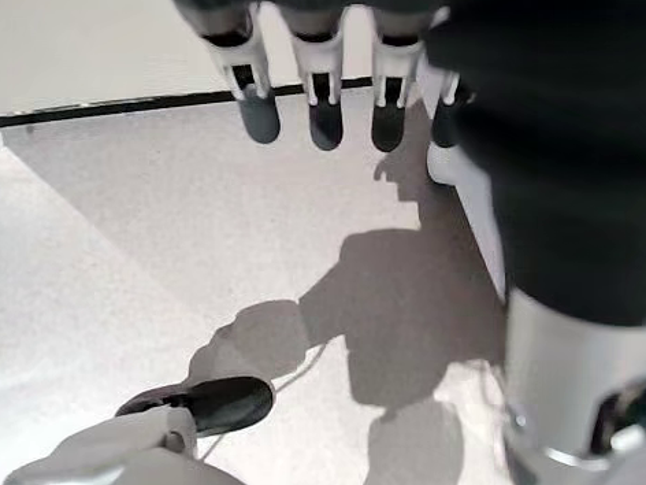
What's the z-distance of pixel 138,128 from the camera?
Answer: 717 mm
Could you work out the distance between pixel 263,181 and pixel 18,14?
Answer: 341 mm
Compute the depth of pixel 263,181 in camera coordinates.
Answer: 718 mm
